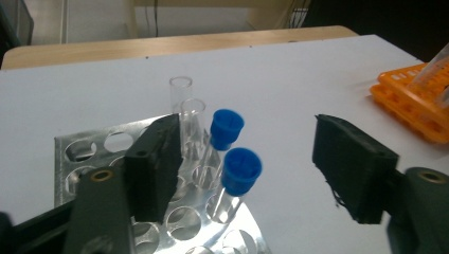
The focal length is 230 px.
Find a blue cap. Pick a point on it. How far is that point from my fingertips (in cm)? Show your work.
Where the fingertips would meet: pixel (245, 140), depth ≈ 11.2 cm
Blue cap: pixel (228, 123), depth ≈ 11.7 cm
Ahead = object depth - fingertip depth = 11.7 - 11.2 = 0.5 cm
Right of the fingertips ≈ -0.8 cm
Down from the fingertips ≈ -0.8 cm
Total distance = √(ahead² + right² + down²) = √(0.5² + (-0.8)² + (-0.8)²) = 1.2 cm
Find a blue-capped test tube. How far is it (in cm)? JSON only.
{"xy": [241, 168], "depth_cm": 11.7}
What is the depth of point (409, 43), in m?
1.05
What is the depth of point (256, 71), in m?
0.39
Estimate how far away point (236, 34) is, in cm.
52.4
